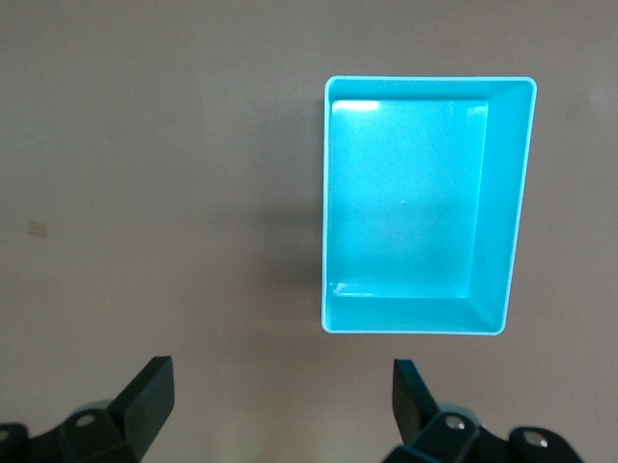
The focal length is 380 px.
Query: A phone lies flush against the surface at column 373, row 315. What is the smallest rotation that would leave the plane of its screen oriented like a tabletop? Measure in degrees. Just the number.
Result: 88
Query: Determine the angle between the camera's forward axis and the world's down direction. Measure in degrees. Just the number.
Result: 13
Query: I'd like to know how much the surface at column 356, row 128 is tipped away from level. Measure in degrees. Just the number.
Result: 1
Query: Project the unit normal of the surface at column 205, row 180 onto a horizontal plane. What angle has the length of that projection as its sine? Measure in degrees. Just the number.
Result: 0
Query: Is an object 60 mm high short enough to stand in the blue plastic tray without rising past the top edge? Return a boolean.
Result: true
